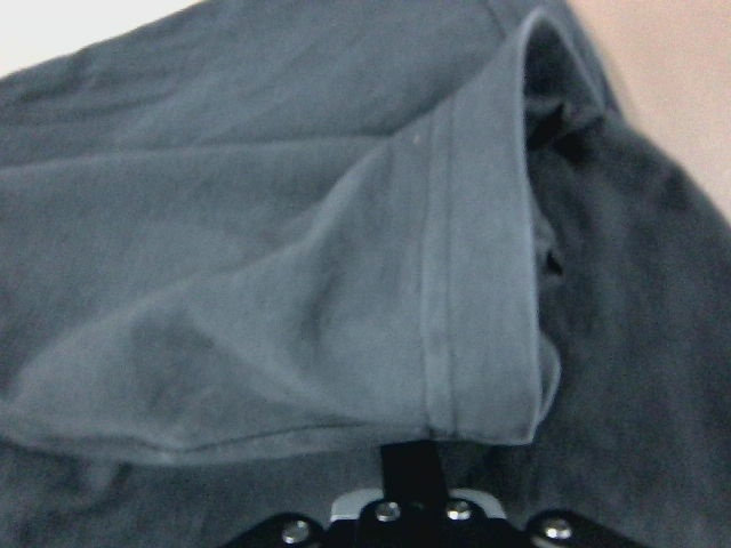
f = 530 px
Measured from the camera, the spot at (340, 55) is 0.220 metres away.
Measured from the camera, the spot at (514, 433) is 0.150 metres away.
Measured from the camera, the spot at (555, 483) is 0.164 metres away.
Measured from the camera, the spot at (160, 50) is 0.233 metres away.
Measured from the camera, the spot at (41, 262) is 0.209 metres away.
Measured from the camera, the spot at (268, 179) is 0.206 metres away.
